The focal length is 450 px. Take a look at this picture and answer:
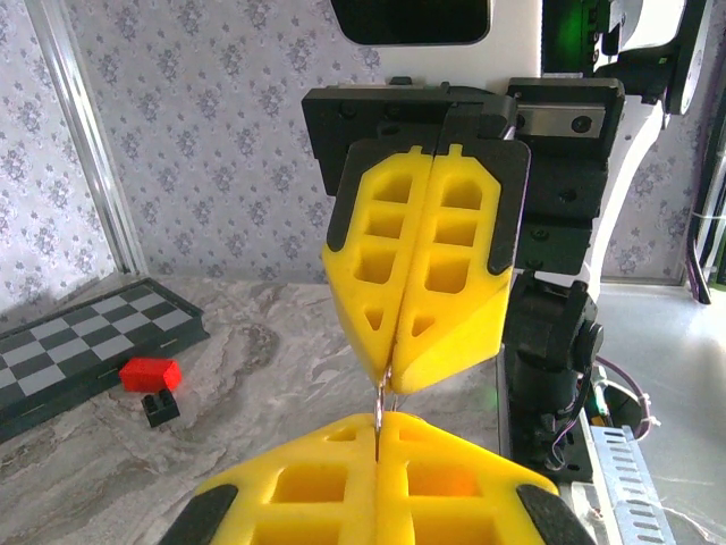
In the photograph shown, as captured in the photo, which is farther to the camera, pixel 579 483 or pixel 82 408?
pixel 82 408

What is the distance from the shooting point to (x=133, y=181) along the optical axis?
2.805 ft

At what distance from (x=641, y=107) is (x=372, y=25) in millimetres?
368

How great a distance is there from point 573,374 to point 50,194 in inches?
33.59

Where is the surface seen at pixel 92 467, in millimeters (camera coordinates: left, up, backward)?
(276, -194, -440)

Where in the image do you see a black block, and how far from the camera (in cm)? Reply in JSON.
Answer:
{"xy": [160, 407], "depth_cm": 48.7}

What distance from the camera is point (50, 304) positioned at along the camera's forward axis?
77.1 centimetres

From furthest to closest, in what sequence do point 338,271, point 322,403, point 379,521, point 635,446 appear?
1. point 322,403
2. point 635,446
3. point 338,271
4. point 379,521

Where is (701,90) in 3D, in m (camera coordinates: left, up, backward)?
(-0.446, 0.245, -0.590)

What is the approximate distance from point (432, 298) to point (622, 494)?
38.9 cm

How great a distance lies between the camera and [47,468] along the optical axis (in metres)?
0.442

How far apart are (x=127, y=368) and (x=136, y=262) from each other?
452mm

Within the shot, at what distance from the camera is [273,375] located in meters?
0.554

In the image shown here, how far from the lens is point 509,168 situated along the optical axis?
0.120 m

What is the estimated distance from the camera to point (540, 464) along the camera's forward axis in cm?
40.3

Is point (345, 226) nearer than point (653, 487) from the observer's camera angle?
Yes

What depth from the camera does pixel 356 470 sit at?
0.068 m

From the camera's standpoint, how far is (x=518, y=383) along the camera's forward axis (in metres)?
0.449
